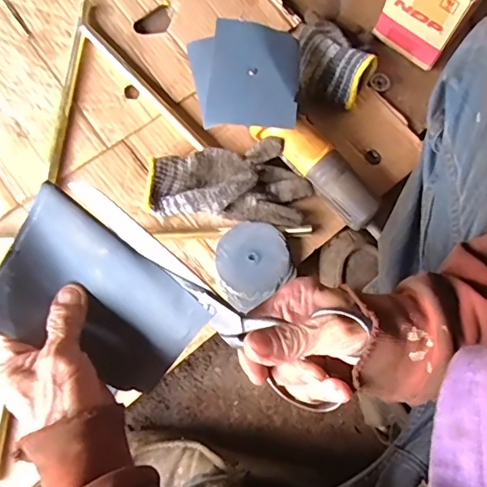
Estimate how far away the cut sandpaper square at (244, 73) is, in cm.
63.0
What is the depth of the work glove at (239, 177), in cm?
66.8
